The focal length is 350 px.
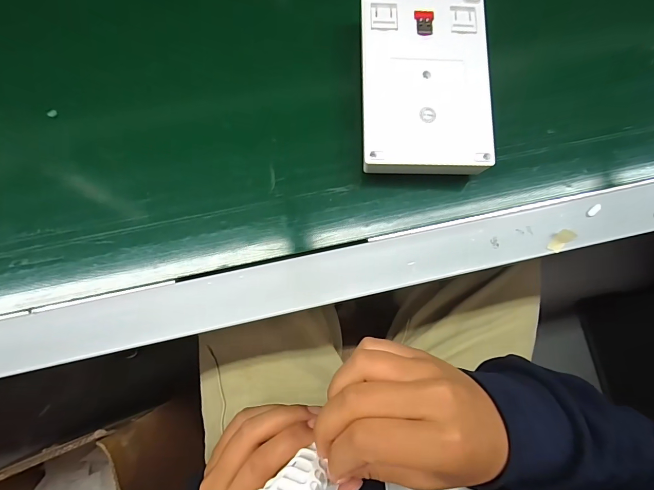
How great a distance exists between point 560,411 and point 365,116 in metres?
0.24

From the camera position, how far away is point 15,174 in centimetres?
94.2

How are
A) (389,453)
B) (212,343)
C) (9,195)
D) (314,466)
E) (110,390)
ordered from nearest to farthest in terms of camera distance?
(389,453)
(314,466)
(212,343)
(9,195)
(110,390)

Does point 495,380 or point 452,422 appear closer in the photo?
point 452,422

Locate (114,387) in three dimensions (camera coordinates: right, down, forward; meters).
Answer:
(-0.664, 0.450, 1.086)

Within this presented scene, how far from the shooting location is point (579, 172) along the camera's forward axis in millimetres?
290

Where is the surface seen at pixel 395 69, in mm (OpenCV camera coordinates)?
(53, -133, 272)

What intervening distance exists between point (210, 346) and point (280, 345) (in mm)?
84

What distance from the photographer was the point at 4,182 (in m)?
0.94

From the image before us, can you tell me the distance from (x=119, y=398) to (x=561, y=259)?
1.51 meters

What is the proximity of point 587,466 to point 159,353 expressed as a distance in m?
1.24

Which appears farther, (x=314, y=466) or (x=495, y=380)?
(x=495, y=380)

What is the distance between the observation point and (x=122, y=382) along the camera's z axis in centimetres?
109.6

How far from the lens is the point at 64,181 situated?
3.376ft

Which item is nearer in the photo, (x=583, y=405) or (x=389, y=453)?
(x=389, y=453)

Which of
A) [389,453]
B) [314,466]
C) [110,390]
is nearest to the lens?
[389,453]

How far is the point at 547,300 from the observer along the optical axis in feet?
3.79

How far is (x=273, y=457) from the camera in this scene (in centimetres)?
18.2

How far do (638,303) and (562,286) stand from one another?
0.24 metres

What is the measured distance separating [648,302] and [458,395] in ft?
4.34

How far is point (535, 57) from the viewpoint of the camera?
0.60 m

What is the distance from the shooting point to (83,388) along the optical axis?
3.371 feet

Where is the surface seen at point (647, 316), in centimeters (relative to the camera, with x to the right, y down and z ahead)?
(103.5, 23.1, 105.9)
